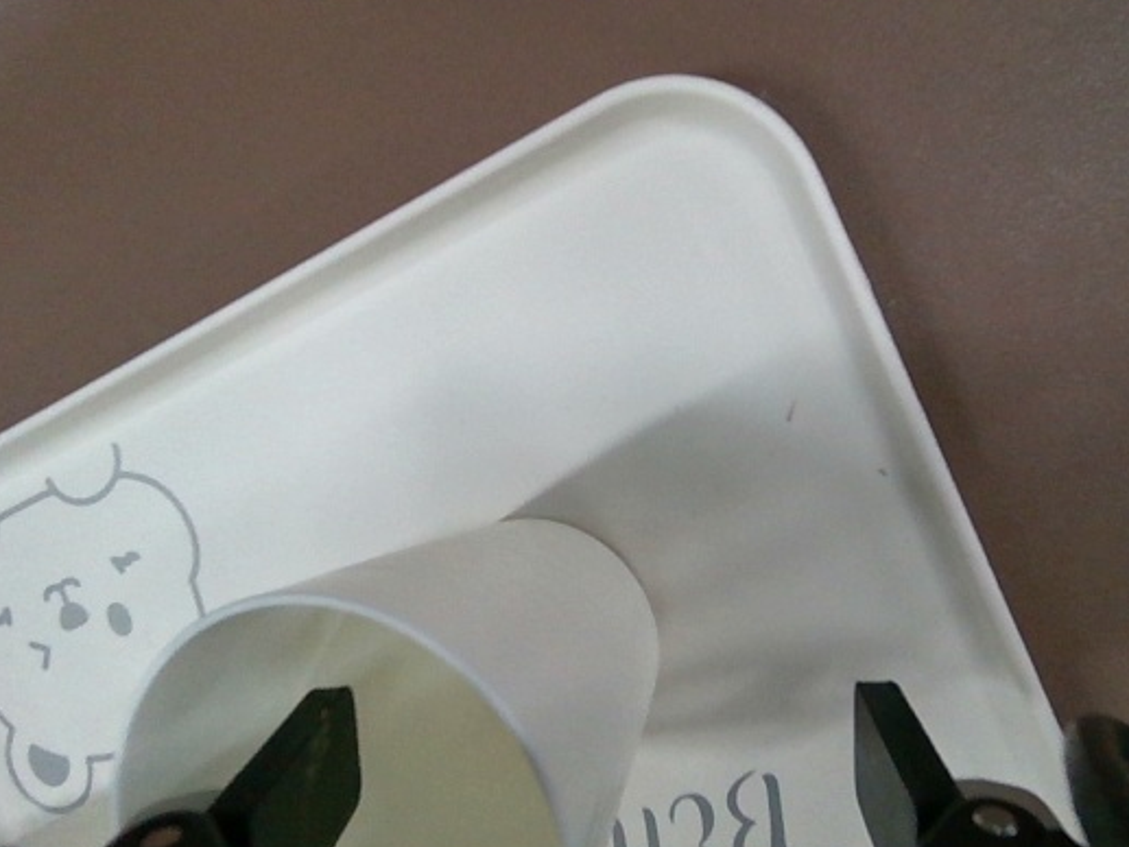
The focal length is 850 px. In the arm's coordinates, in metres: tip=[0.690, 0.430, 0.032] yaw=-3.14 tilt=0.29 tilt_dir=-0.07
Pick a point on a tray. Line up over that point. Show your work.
Tray: pixel (619, 332)
Going straight down, the gripper lands at: (628, 665)
Error right in the image ≈ -0.007 m
Error up in the image ≈ 0.070 m
Image right, in the arm's axes = (cos(yaw), sin(yaw)) = (cos(-3.14), sin(-3.14)) = (-1.000, -0.002)
Image up, in the arm's axes = (-sin(yaw), cos(yaw)) = (0.002, -1.000)
Move = error right · image right + error up · image up = -0.007 · (-1.000, -0.002) + 0.070 · (0.002, -1.000) = (0.007, -0.070) m
Target = tip + move = (0.690, 0.430) + (0.007, -0.070) = (0.697, 0.360) m
Distance to move = √(0.007² + (-0.070)²) = 0.070 m
Lined up already (within 0.02 m)? 0.070 ≥ 0.02, so no
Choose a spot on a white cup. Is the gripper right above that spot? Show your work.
White cup: pixel (496, 658)
Going straight down, the gripper lands at: (628, 665)
Error right in the image ≈ -0.002 m
Error up in the image ≈ 0.024 m
Image right, in the arm's axes = (cos(yaw), sin(yaw)) = (cos(-3.14), sin(-3.14)) = (-1.000, -0.002)
Image up, in the arm's axes = (-sin(yaw), cos(yaw)) = (0.002, -1.000)
Move = error right · image right + error up · image up = -0.002 · (-1.000, -0.002) + 0.024 · (0.002, -1.000) = (0.002, -0.024) m
Target = tip + move = (0.690, 0.430) + (0.002, -0.024) = (0.692, 0.406) m
Distance to move = √(0.002² + (-0.024)²) = 0.024 m
Lined up (within 0.02 m)? 0.024 ≥ 0.02, so no
